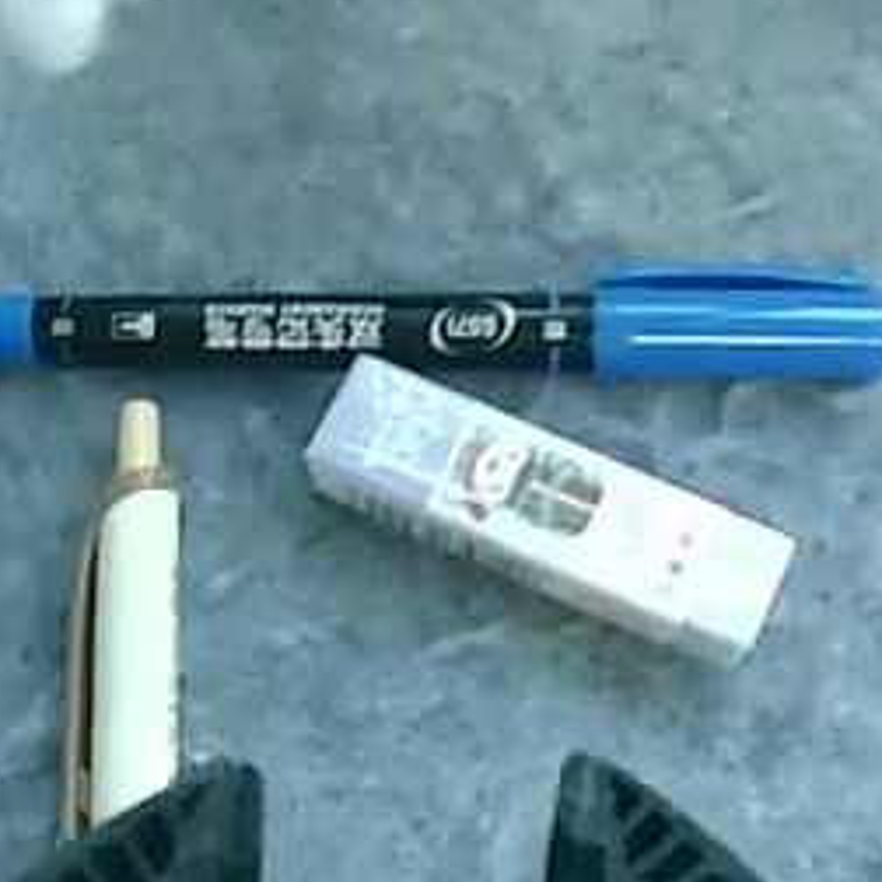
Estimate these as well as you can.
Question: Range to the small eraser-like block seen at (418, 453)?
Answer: The camera sees the small eraser-like block seen at (418, 453) at a depth of 201 mm.

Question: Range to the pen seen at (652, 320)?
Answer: The camera sees the pen seen at (652, 320) at a depth of 210 mm.

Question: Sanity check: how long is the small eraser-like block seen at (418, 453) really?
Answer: The longest visible dimension of the small eraser-like block seen at (418, 453) is 60 mm.

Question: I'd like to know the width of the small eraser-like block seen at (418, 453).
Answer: The span of the small eraser-like block seen at (418, 453) from edge to edge is 18 mm.

